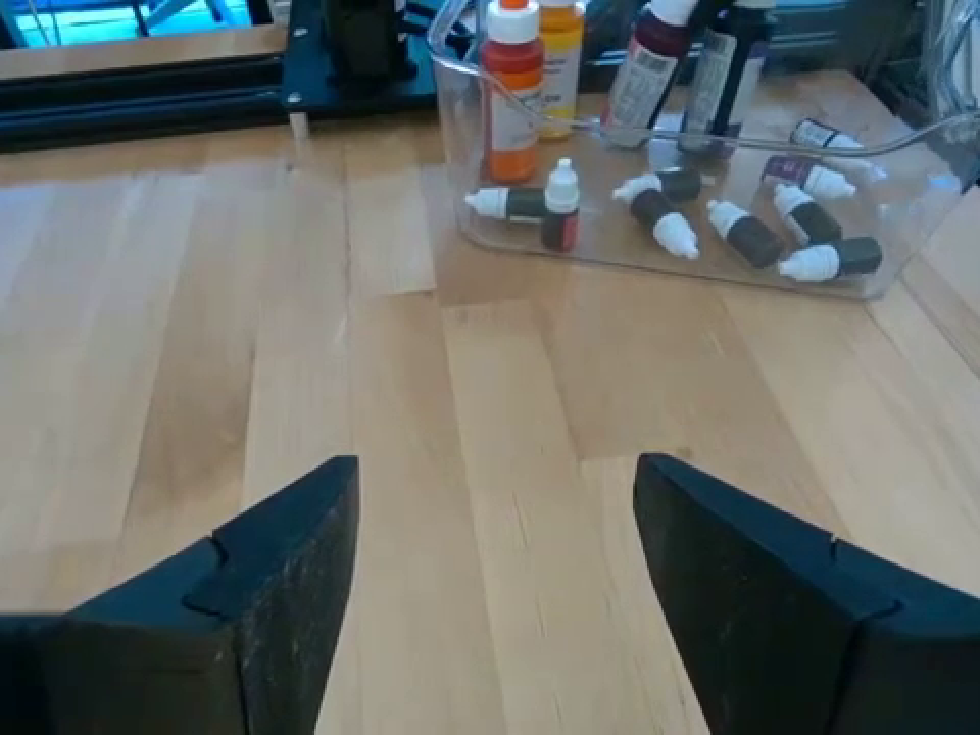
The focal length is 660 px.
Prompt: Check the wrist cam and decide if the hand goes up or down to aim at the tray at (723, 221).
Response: up

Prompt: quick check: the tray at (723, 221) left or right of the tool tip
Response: right

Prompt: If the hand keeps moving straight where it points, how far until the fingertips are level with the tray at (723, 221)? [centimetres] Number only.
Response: 22.7

